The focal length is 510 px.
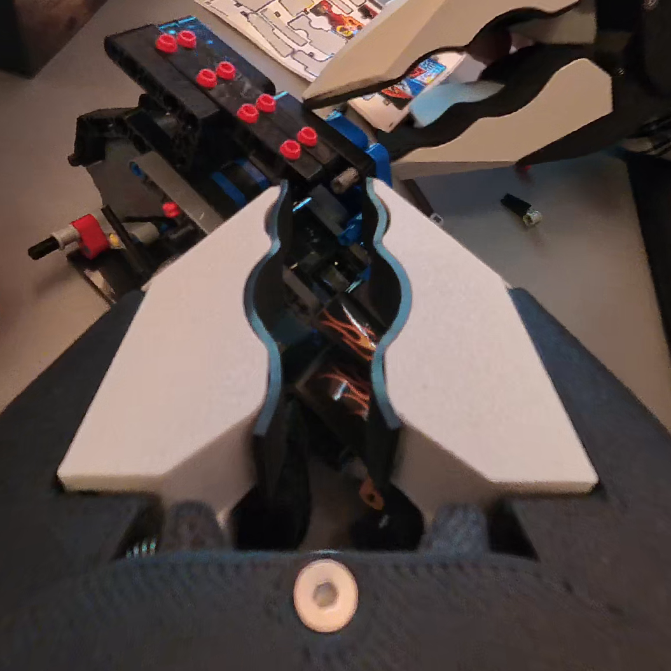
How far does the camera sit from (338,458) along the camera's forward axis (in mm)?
162

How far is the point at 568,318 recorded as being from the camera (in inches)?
10.58

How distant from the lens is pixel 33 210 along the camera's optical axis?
19.8cm

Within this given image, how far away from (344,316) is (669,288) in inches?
9.35

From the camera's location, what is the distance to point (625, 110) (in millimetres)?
173

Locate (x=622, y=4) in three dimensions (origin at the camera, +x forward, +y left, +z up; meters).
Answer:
(0.153, -0.095, 0.110)

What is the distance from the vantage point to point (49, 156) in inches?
8.21

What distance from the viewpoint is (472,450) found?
7.1 centimetres

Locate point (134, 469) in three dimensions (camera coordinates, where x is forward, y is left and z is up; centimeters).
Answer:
(6.8, 2.5, -1.6)

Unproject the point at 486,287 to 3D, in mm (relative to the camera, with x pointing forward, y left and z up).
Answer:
(95, -28, 10)

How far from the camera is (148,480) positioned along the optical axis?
0.221 feet

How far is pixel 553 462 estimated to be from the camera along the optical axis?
0.228 feet

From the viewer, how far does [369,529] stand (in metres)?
0.19
